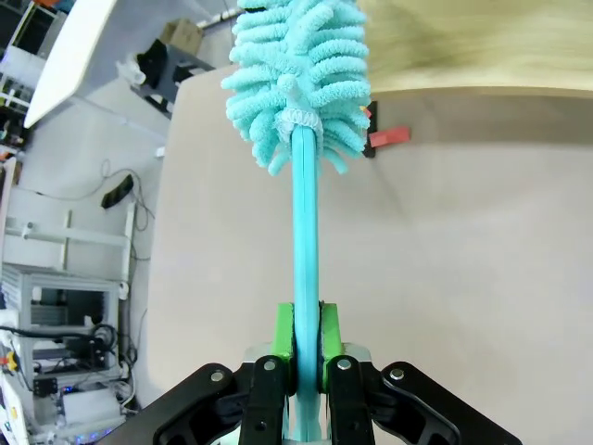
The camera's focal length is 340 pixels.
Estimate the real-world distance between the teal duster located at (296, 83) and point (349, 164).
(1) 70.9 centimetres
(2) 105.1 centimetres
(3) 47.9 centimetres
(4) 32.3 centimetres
(4)
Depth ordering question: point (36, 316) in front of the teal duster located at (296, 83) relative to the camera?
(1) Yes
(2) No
(2)
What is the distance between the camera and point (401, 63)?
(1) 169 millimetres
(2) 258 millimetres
(2)
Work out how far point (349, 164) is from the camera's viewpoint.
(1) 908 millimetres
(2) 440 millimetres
(2)
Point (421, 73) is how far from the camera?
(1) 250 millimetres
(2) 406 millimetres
(1)
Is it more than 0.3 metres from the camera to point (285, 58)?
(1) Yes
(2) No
(2)
